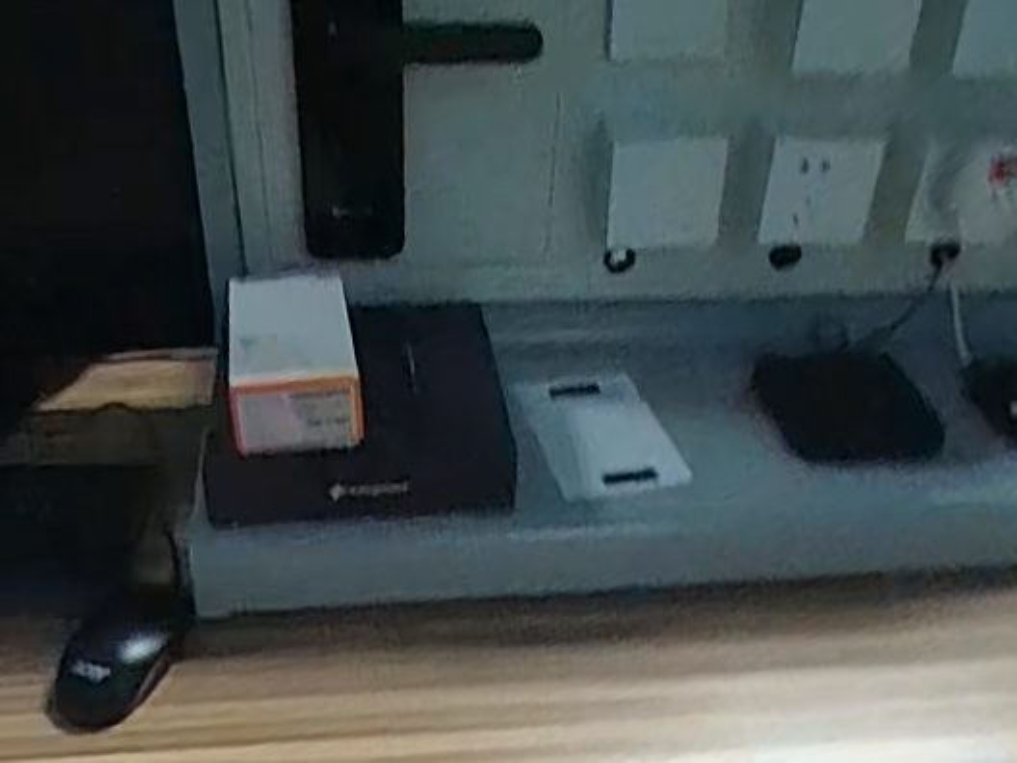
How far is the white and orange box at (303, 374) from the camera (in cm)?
75.4
